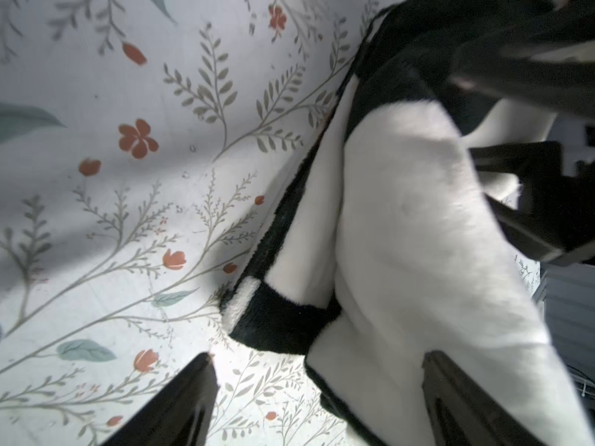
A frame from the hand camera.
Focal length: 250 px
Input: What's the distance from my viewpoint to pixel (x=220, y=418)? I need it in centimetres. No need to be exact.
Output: 17cm.
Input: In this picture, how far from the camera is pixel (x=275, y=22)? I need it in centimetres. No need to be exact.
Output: 15cm.
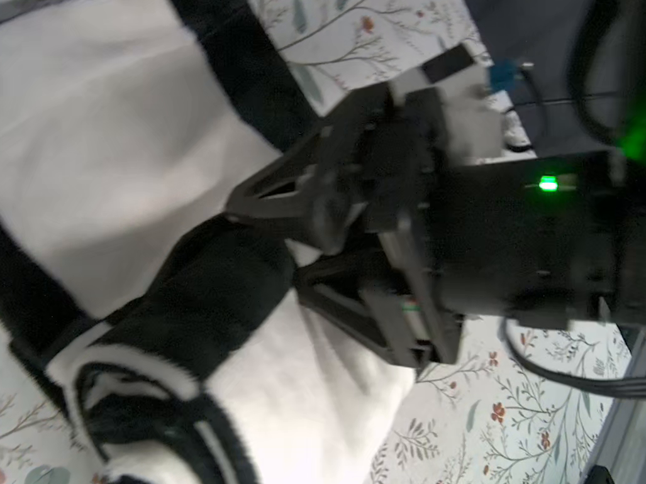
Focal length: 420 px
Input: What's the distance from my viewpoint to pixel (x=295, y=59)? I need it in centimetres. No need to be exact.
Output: 33cm.
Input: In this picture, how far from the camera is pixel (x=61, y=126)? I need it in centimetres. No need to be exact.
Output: 22cm.
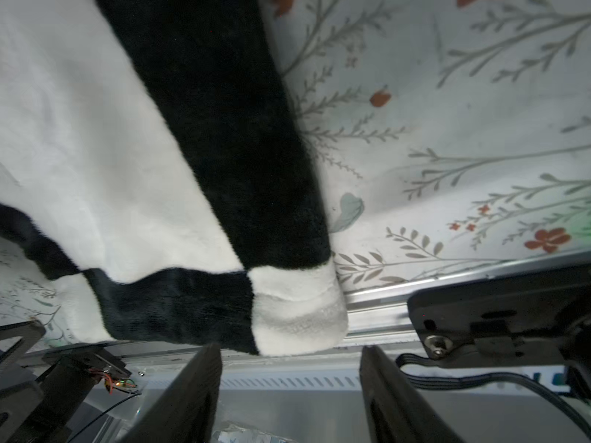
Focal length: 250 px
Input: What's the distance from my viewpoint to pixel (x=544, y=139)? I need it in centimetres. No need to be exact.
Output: 10cm.
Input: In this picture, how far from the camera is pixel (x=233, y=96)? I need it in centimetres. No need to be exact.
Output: 10cm.
